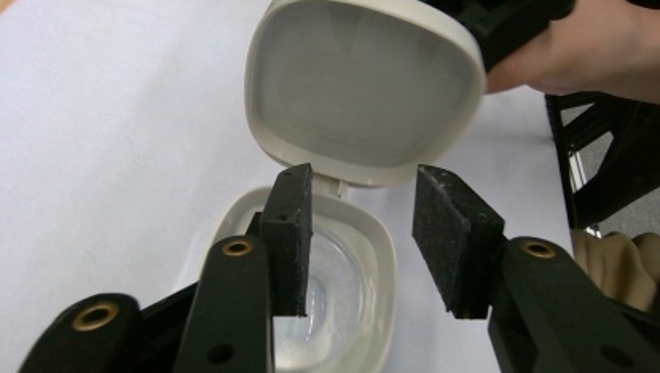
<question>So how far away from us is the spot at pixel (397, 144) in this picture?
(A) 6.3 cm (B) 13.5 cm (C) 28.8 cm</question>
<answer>B</answer>
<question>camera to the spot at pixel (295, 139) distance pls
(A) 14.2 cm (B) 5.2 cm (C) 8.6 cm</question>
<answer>A</answer>
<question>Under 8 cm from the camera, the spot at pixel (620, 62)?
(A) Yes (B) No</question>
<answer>B</answer>
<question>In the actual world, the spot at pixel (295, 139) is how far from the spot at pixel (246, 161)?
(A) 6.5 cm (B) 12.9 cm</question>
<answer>B</answer>
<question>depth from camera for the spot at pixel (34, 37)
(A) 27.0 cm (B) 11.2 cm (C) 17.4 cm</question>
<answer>A</answer>
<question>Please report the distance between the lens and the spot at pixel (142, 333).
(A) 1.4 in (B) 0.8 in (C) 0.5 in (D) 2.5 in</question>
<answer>D</answer>
